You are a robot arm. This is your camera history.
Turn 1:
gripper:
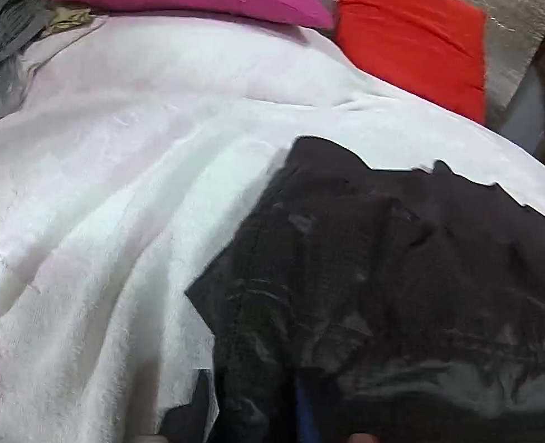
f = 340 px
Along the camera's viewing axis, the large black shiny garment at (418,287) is 15.6 cm out.
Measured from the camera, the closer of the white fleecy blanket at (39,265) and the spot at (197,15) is the white fleecy blanket at (39,265).
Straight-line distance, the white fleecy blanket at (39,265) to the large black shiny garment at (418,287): 20.7 cm.
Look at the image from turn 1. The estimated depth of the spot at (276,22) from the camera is 45.5 cm.
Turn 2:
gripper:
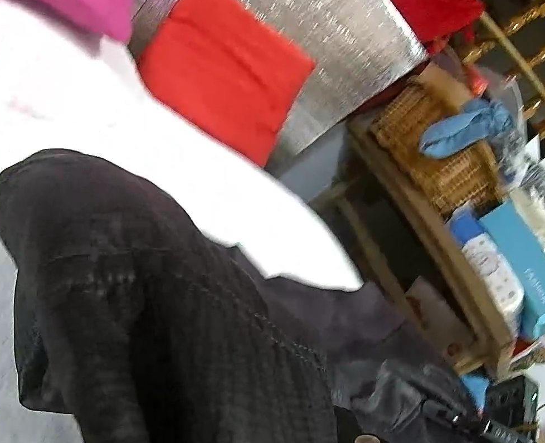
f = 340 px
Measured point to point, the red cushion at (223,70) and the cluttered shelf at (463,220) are 63.9 cm apart.
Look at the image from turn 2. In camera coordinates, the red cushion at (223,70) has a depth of 69.8 cm.
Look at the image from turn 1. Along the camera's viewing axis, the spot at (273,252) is 15.8 cm out.
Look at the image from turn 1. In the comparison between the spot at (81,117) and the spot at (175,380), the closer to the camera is the spot at (175,380).
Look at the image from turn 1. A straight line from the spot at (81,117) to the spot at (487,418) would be 42.1 cm long.
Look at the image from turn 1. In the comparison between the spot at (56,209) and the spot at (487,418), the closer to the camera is the spot at (487,418).
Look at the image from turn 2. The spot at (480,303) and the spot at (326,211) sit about 70.1 cm from each other.
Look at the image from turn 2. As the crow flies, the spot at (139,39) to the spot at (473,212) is 87.9 cm.
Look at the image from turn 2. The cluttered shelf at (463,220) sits 73.0 cm from the camera.
